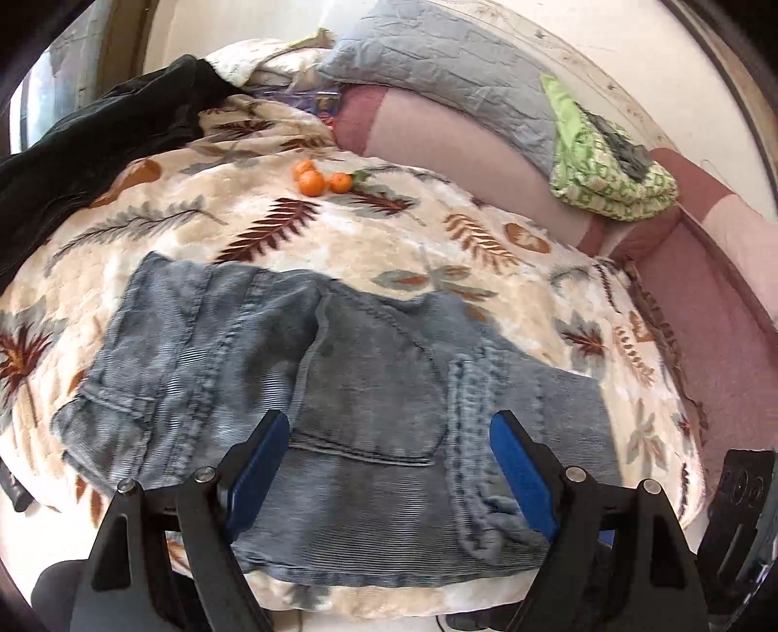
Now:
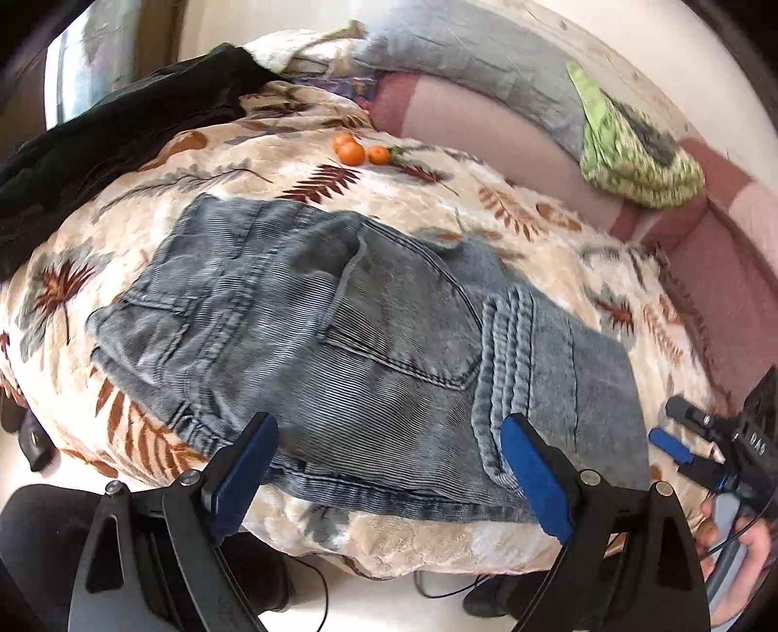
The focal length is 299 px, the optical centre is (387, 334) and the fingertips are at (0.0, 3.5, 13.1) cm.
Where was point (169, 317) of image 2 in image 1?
[129, 423]
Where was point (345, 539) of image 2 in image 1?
[327, 606]
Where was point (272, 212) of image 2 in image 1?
[222, 283]
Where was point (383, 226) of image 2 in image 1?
[345, 287]
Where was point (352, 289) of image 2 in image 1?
[313, 383]
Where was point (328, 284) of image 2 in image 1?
[287, 379]
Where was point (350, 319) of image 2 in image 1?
[313, 418]
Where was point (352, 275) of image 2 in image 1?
[312, 366]
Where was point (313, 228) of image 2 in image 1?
[267, 307]
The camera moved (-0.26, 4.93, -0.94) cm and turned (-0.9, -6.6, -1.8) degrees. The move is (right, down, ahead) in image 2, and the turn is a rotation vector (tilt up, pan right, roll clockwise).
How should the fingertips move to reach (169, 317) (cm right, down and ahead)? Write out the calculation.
In image 1: (129, 423)
Lens distortion: too large to triangulate
Estimated depth ~ 13.3 cm
Right of the camera ~ -12.1 cm
Down from the camera ~ -0.9 cm
From the fingertips = (right, down, depth) - fingertips = (-12.1, -0.9, 13.3) - (0.0, 3.5, 13.1) = (-12.1, -4.4, 0.2) cm
Would closing now pinch that exact spot? no
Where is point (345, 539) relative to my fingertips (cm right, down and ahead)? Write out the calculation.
In image 1: (327, 606)
Lens distortion: too large to triangulate
Estimated depth ~ 14.3 cm
Right of the camera ~ -2.5 cm
Down from the camera ~ 12.0 cm
From the fingertips = (right, down, depth) - fingertips = (-2.5, 12.0, 14.3) - (0.0, 3.5, 13.1) = (-2.5, 8.5, 1.2) cm
Would closing now pinch that exact spot? no
